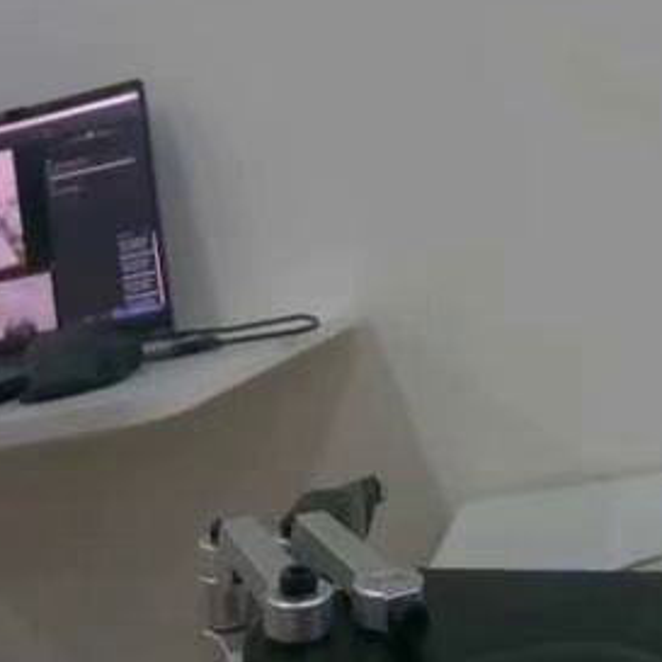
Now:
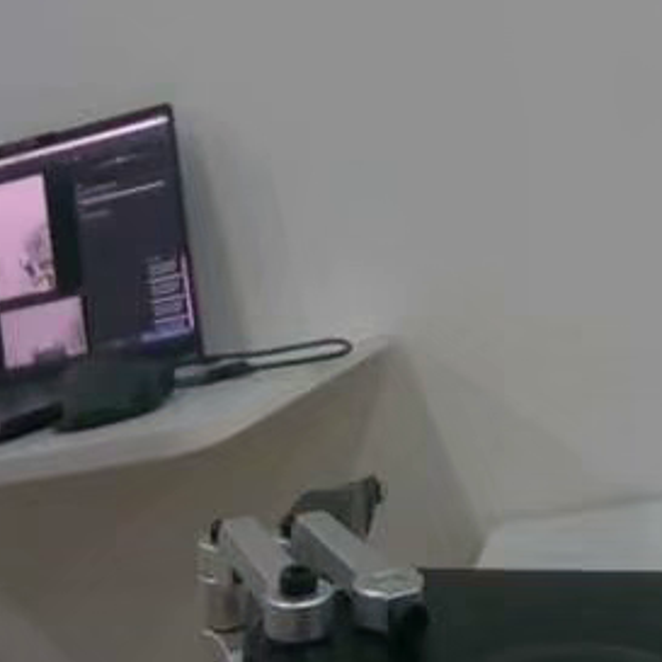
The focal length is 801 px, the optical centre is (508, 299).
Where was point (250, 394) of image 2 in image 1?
[217, 366]
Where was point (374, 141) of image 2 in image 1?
[346, 120]
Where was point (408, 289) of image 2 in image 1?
[379, 268]
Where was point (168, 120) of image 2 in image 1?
[139, 96]
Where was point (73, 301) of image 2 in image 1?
[44, 277]
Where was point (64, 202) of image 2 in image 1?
[34, 178]
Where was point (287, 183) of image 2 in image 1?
[259, 160]
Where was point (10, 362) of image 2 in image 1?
out of view
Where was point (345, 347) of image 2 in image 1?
[313, 323]
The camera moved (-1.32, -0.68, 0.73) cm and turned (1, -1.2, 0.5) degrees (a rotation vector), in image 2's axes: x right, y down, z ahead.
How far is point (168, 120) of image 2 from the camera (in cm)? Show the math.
Match in image 1: (139, 96)
Lens distortion: small
With the camera's turn undone = (139, 96) rotated by (-1, 1.2, -0.5) degrees = (159, 116)
Shift in x = 159 − 168 = -9 px, too small to triangulate
Depth ≈ 77.0 cm
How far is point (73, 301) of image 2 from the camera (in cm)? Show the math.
Match in image 1: (44, 277)
Lens distortion: small
With the camera's turn undone = (44, 277) rotated by (-1, 1.2, -0.5) degrees = (66, 295)
Shift in x = 66 − 73 = -7 px, too small to triangulate
Depth ≈ 78.1 cm
